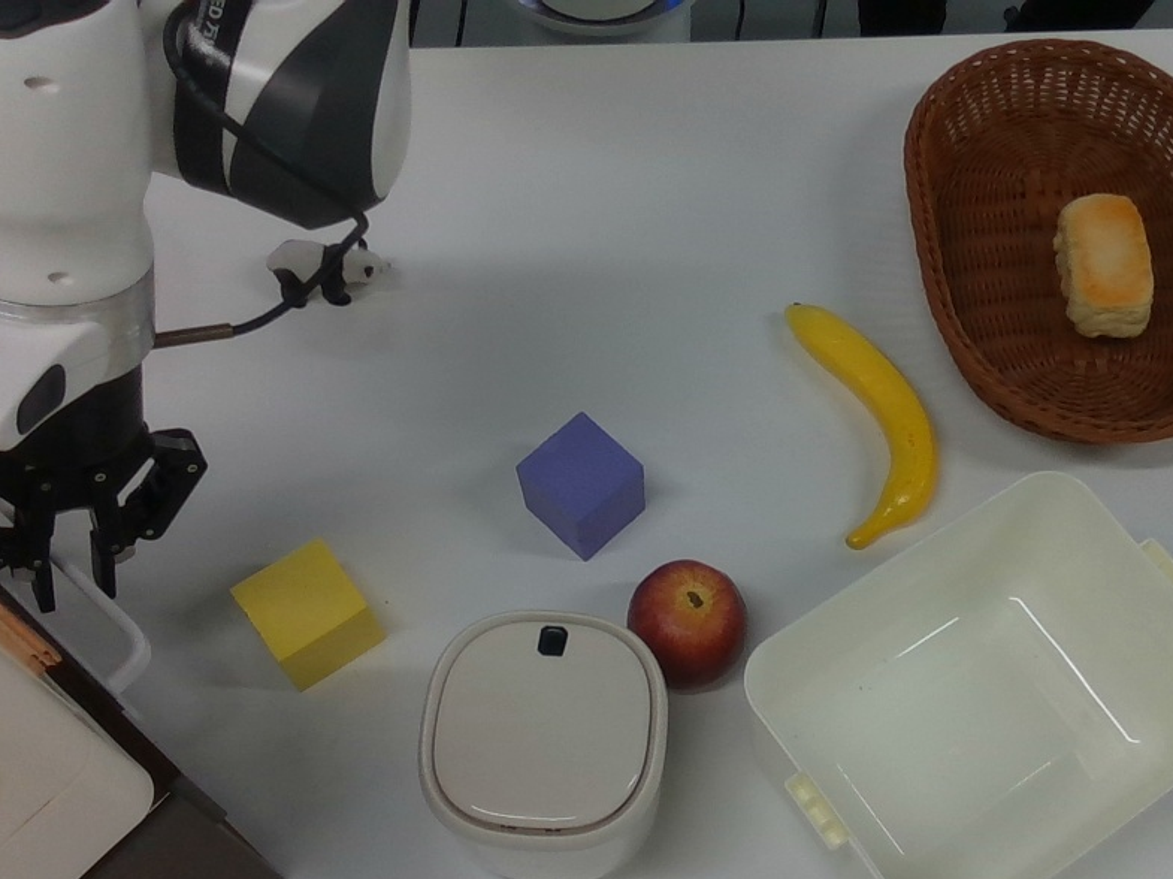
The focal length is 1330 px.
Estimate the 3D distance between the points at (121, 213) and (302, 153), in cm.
8.0
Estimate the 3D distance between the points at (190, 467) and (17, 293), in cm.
16.5
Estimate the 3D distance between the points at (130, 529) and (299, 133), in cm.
26.2
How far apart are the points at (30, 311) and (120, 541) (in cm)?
18.9
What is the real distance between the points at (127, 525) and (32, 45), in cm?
29.7
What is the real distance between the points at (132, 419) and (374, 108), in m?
0.193
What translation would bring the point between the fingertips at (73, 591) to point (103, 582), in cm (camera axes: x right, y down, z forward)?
1.9, -0.5, -0.4
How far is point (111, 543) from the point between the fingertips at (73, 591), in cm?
5.1
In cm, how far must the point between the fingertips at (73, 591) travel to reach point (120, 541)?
5.3
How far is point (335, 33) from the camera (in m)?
0.582
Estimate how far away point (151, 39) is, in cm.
56.8
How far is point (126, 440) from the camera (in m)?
0.647
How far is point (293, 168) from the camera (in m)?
0.587
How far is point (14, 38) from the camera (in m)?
0.483
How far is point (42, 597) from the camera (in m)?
0.718
